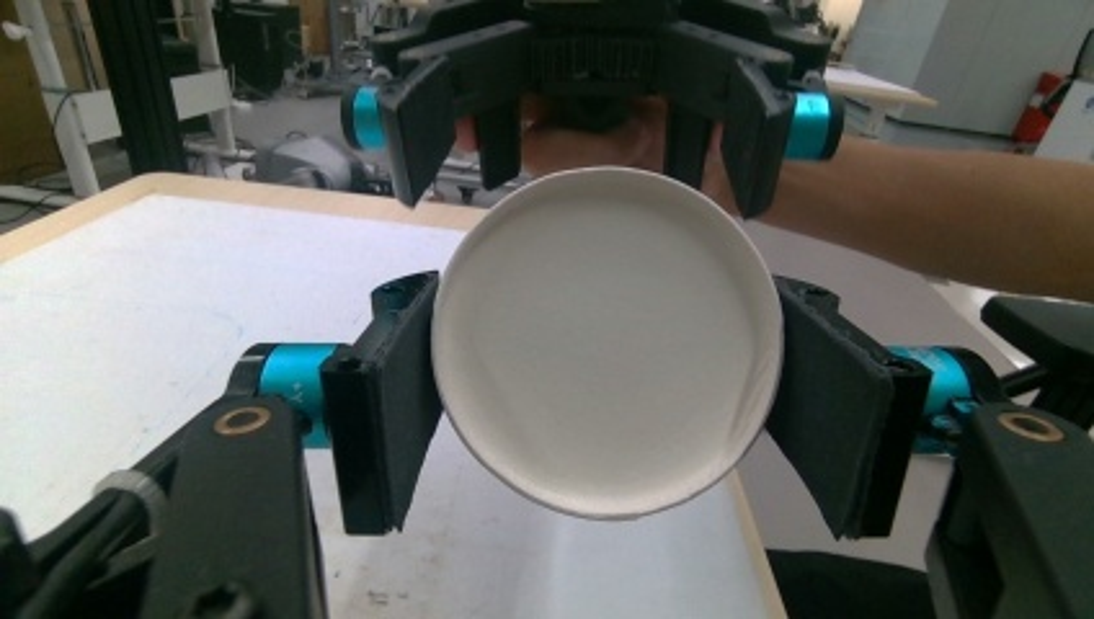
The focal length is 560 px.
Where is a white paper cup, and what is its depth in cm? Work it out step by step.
Pixel: (610, 315)
Edges: (607, 168), (607, 517)
Size in the image = 517 − 168 = 349 px
Real size ≈ 5.1 cm
Depth = focal length × real size / size in the image = 560 × 5.1 / 349 = 8.2 cm
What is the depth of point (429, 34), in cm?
16.6
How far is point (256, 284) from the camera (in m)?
0.421
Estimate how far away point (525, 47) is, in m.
0.175
